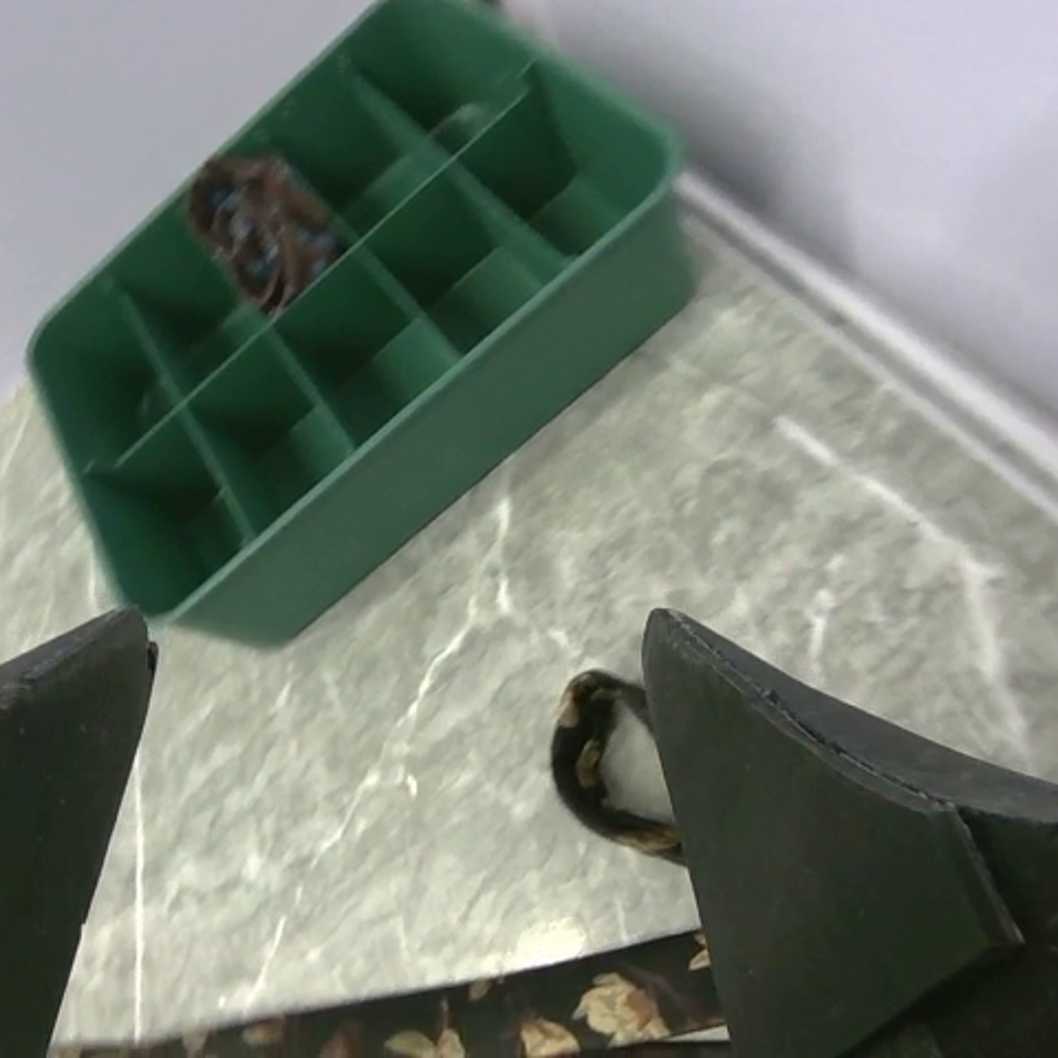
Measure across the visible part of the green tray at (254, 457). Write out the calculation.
True span ~ 30.2 cm
Edges: (98, 536), (605, 88)
Span in the image = sqrt((605 - 98)**2 + (536 - 88)**2) = 677 px
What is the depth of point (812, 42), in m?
0.322
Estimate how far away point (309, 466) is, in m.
0.466
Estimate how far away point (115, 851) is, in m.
0.437
